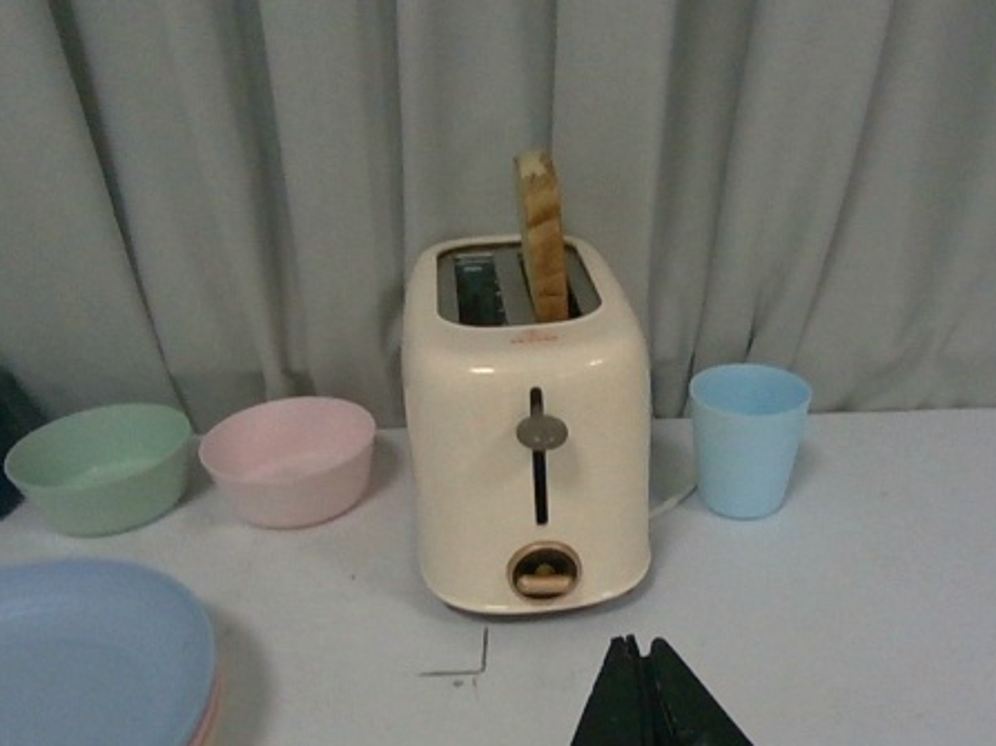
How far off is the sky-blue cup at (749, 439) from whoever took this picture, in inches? 20.6 inches, roughly.
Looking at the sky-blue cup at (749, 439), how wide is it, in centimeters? That'd be about 6.3 centimeters.
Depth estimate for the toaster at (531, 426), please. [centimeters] I'd estimate 41.1 centimeters.
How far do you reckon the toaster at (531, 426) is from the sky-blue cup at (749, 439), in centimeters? Somewhere around 17.1 centimeters.
